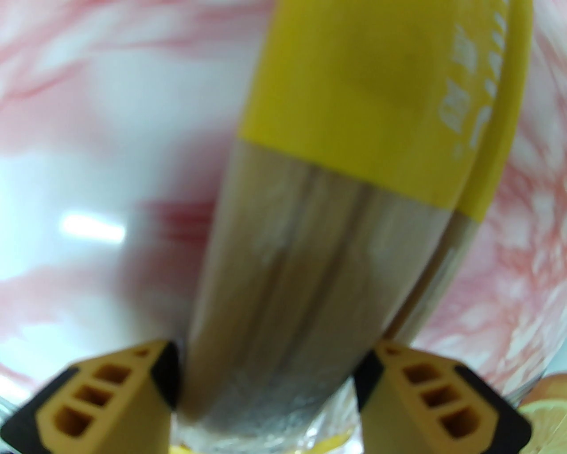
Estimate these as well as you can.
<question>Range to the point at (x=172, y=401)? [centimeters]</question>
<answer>8.1 cm</answer>
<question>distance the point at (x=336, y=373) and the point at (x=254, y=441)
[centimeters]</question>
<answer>4.3 cm</answer>
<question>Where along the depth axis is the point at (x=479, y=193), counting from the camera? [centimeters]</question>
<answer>7.0 cm</answer>
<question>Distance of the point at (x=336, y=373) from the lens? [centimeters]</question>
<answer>7.1 cm</answer>
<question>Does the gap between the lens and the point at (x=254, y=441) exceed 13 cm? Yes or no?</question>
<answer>No</answer>
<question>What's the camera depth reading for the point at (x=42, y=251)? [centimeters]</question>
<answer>7.7 cm</answer>
